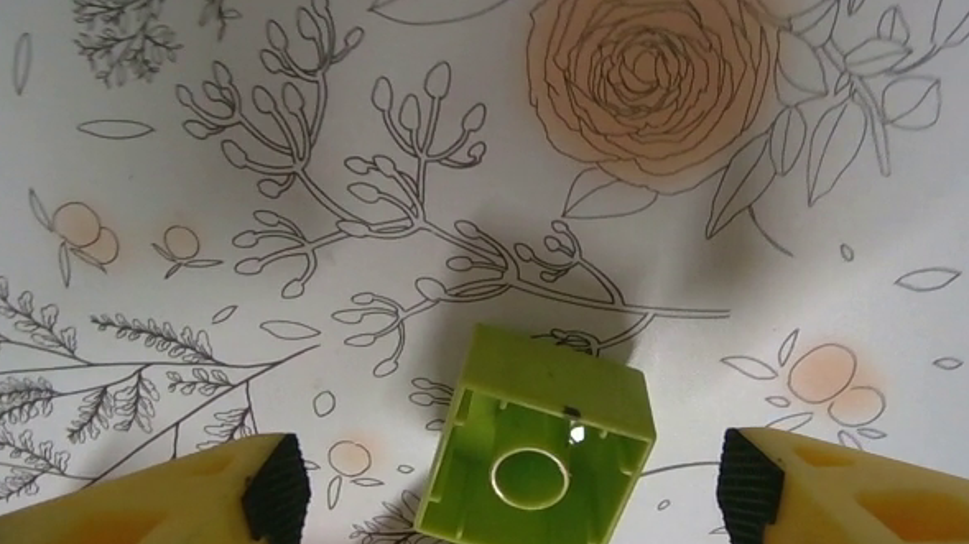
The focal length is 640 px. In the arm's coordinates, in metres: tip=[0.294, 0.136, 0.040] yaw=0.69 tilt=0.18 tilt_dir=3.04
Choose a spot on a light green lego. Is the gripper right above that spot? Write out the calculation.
Light green lego: pixel (547, 439)
Spot straight below the gripper: (521, 421)
Gap right in the picture ~ 0.004 m
Gap up in the picture ~ -0.003 m
Picture right, in the arm's axes = (cos(yaw), sin(yaw)) = (cos(0.69), sin(0.69)) = (0.771, 0.637)
Picture up, in the arm's axes = (-sin(yaw), cos(yaw)) = (-0.637, 0.771)
Move = gap right * picture right + gap up * picture up = 0.004 * (0.771, 0.637) + (-0.003) * (-0.637, 0.771) = (0.005, 0.000) m
Goal = tip + move = (0.294, 0.136) + (0.005, 0.000) = (0.299, 0.136) m
Distance to move = sqrt(0.005**2 + 0.000**2) = 0.005 m
Lined up (within 0.02 m)? 0.005 < 0.02, so yes
